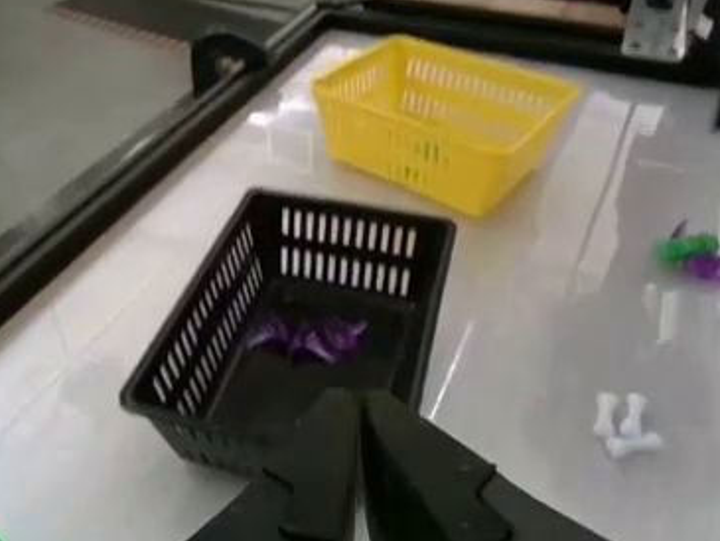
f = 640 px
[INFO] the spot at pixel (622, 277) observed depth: 38 cm
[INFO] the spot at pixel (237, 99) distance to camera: 53 cm
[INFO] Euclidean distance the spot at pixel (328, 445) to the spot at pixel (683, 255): 36 cm
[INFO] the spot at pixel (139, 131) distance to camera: 219 cm
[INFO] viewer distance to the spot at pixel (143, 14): 299 cm
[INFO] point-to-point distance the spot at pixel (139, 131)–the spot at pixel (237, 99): 183 cm
